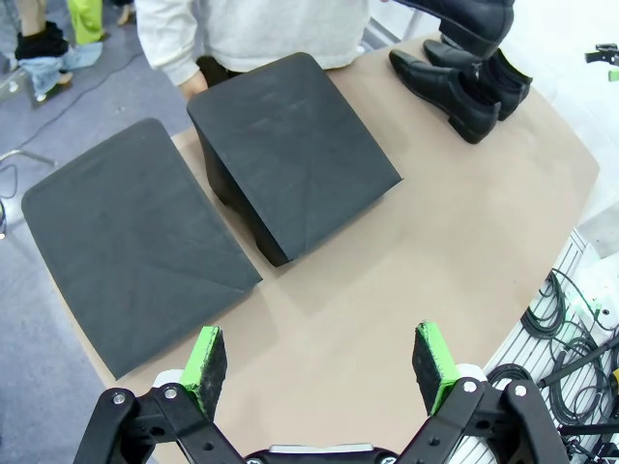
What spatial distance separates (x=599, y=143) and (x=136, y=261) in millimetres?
1744

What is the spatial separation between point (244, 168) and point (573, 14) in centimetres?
147.1

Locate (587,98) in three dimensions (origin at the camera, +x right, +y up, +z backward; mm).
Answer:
(1206, 598, -1081)

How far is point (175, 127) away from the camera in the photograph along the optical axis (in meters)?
1.608

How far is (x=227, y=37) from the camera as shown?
0.524 m

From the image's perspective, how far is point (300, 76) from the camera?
477 mm

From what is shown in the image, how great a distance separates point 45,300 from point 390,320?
1.423 m

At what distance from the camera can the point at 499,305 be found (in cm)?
51.4

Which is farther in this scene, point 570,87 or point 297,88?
point 570,87

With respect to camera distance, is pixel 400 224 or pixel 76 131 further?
pixel 76 131

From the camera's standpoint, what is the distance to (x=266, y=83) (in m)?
0.456

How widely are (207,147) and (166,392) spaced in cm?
38.4

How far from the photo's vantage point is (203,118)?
1.363 ft

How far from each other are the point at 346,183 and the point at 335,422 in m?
0.321

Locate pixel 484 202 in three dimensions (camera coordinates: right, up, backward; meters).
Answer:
(0.323, 0.061, -0.591)

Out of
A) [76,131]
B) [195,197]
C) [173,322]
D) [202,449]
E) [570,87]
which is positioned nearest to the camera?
[202,449]

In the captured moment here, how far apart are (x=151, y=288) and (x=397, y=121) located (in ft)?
1.692

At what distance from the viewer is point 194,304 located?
1.235 feet

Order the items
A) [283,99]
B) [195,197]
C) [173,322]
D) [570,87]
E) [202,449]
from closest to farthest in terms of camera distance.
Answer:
1. [202,449]
2. [173,322]
3. [195,197]
4. [283,99]
5. [570,87]

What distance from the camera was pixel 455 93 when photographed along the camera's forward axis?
58.1 centimetres

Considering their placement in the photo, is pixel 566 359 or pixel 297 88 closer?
pixel 297 88

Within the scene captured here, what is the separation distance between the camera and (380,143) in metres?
0.597

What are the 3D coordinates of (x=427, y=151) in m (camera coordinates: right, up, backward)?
(0.220, 0.157, -0.612)
